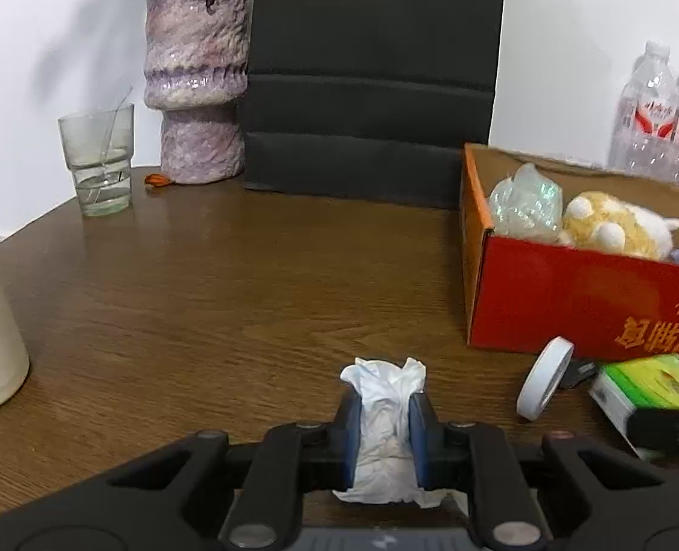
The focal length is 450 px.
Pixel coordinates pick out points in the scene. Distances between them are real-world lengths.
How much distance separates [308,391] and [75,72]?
0.683m

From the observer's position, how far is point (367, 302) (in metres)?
0.287

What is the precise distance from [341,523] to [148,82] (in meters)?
0.494

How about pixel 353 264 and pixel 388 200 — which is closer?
pixel 353 264

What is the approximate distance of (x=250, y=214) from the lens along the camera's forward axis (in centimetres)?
42.1

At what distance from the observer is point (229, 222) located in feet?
1.334

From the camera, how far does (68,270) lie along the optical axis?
0.321 meters

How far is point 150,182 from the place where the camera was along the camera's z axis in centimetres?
50.5

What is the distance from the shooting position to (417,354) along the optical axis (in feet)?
0.783

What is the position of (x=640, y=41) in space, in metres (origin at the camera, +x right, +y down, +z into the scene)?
(0.365, -0.302, 0.413)

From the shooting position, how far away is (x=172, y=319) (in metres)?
0.265

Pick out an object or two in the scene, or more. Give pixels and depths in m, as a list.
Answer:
- crumpled white tissue (383, 384): 0.148 m
- box (600, 299): 0.210 m

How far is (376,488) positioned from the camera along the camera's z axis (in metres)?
0.126

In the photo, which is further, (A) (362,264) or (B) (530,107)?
(B) (530,107)

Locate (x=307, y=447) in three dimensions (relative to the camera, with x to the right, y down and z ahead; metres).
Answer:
(-0.008, 0.038, 0.095)

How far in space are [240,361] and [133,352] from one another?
66 mm

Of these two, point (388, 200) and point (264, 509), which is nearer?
point (264, 509)

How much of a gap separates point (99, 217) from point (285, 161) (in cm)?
20.9
